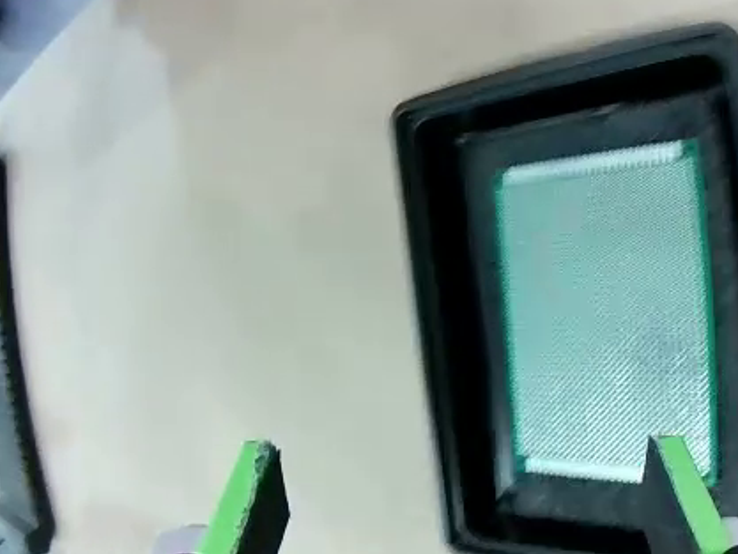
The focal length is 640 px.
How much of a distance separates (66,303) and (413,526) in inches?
15.88

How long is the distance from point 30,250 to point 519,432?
557mm

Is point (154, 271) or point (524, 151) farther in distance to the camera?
point (154, 271)

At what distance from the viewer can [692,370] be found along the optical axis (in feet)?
0.629

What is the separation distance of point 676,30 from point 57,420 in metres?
0.637

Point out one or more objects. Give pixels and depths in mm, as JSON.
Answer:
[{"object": "tray", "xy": [423, 333], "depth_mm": 249}, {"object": "PCB", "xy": [606, 303], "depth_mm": 210}]

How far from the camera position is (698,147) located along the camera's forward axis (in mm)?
193

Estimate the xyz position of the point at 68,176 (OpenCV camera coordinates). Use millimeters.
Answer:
(-274, -89, 529)

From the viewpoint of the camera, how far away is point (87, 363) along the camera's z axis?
0.529 metres

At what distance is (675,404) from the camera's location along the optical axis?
196 millimetres

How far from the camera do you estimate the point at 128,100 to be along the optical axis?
0.451 metres

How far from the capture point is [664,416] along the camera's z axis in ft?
0.655

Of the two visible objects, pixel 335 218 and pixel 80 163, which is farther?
pixel 80 163

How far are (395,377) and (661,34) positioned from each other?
19.4 cm

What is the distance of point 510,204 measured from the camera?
0.227m

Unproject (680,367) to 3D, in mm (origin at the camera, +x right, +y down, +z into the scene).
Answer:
(104, 31, 195)

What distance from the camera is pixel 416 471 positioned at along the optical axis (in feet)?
0.976

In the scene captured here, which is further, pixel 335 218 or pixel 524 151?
pixel 335 218
